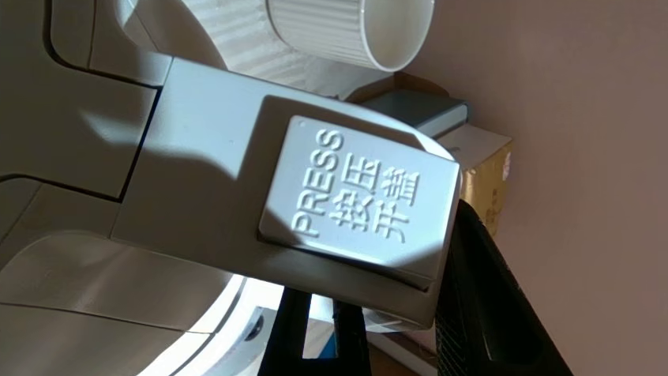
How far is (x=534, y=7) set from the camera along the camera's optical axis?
0.442m

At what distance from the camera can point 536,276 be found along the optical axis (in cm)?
62.2

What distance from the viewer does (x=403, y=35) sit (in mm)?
414

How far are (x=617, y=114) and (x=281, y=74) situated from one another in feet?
0.978

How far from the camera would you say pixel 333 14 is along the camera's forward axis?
1.208ft

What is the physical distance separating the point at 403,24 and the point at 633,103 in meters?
0.210

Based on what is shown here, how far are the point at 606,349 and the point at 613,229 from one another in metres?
0.197

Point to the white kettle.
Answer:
(8, 175)

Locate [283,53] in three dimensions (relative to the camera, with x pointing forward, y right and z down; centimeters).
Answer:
(43.7, -4.2, -11.2)

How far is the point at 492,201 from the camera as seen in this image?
48.5 centimetres

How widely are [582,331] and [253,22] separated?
1.755ft

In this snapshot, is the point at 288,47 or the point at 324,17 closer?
the point at 324,17

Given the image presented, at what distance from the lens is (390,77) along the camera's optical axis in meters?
0.567

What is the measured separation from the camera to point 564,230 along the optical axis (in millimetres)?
555

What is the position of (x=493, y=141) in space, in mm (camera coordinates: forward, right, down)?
(499, 158, -46)

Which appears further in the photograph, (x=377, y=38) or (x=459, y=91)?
(x=459, y=91)

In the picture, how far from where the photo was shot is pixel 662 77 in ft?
1.327

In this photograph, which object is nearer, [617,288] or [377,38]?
[377,38]
